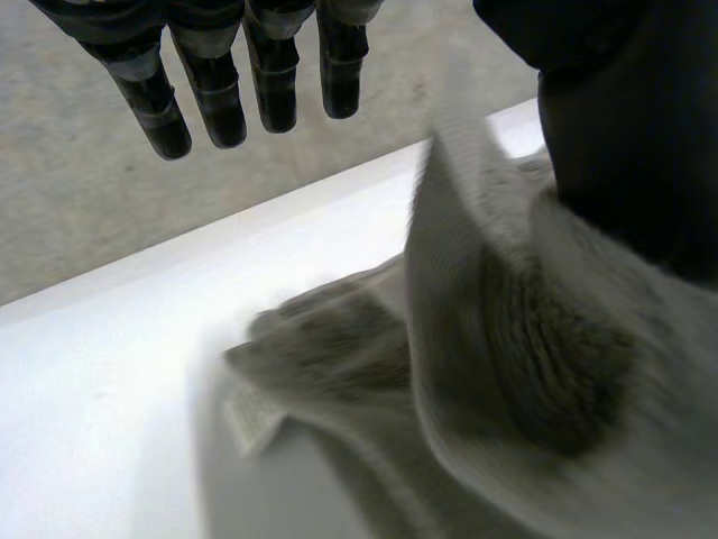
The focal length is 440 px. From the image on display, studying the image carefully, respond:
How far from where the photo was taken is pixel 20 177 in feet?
1.66

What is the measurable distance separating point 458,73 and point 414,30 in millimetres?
97

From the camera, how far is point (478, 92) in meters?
0.71

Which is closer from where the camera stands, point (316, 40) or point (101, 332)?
point (101, 332)

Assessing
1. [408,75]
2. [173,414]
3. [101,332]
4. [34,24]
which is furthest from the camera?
[408,75]

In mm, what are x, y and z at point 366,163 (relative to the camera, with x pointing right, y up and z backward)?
(9, 163, -652)

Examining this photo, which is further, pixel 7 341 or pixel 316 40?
pixel 316 40

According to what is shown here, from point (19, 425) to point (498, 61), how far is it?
2.474 feet

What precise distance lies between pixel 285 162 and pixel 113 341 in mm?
379

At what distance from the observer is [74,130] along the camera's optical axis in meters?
0.51

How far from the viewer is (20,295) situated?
534 millimetres

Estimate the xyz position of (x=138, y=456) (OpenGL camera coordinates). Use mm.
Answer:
(-95, -79, -188)

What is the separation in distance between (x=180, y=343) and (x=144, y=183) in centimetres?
36.2

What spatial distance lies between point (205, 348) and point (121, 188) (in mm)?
387

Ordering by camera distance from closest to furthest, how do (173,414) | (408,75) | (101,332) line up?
(173,414), (101,332), (408,75)

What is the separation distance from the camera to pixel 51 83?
494 mm

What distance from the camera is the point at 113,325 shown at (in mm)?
339

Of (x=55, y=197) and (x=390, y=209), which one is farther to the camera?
(x=55, y=197)

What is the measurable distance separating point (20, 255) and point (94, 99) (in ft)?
0.68

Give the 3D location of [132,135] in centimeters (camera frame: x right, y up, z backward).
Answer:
(-28.0, 17.0, -53.8)

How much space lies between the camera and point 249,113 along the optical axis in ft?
1.91

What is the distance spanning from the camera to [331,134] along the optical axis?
0.63 m

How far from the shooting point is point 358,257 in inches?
12.67
